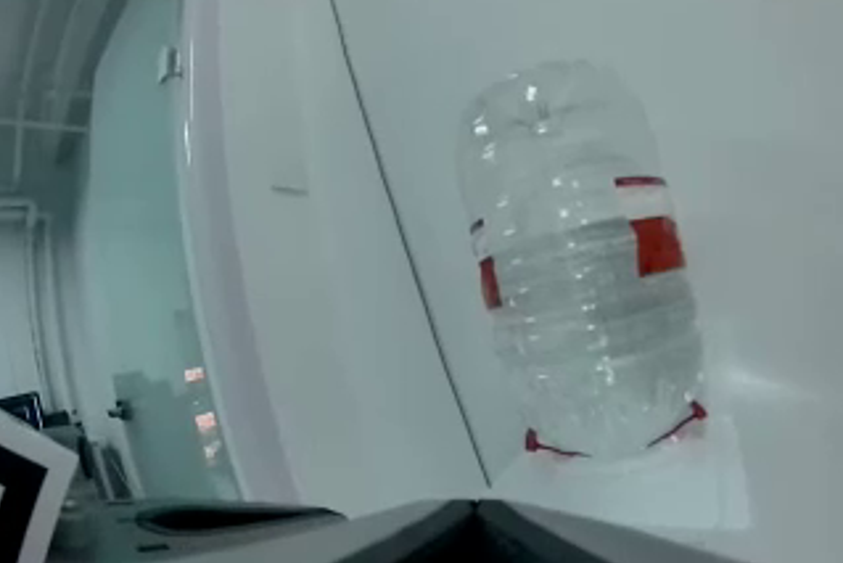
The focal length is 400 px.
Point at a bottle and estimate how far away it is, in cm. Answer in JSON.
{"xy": [566, 196], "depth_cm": 39.4}
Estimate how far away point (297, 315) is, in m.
0.81
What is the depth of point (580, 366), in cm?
40.5
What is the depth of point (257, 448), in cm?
68.8
